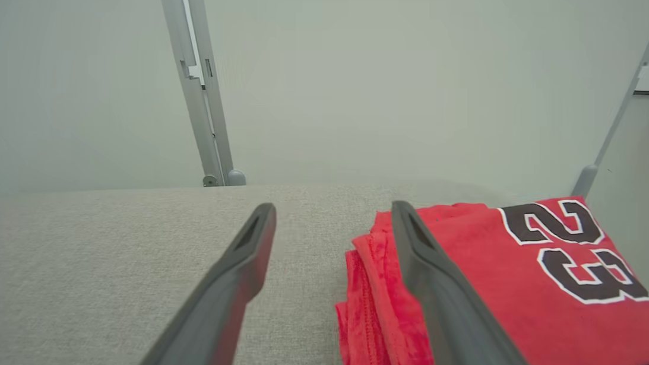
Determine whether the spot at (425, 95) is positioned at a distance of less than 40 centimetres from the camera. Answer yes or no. no
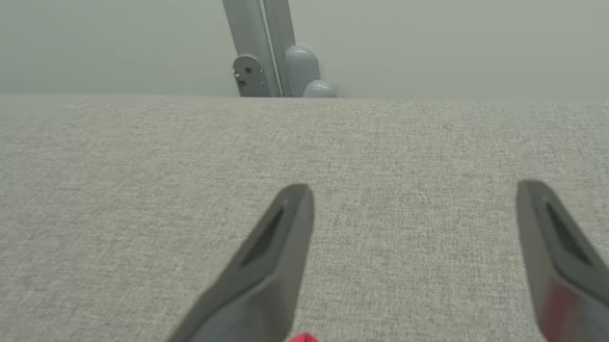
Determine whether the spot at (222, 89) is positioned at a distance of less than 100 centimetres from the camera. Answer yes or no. yes
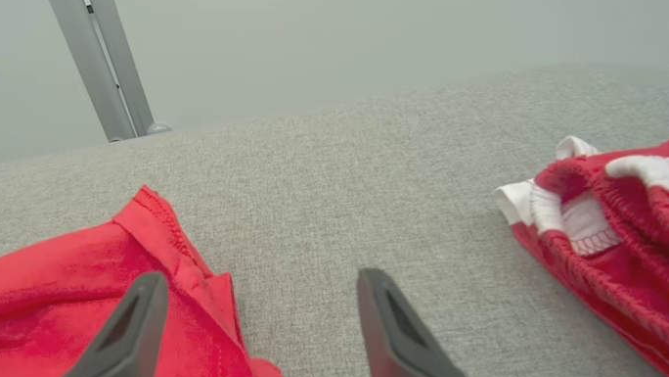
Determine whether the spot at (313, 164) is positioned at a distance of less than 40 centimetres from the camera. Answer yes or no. yes
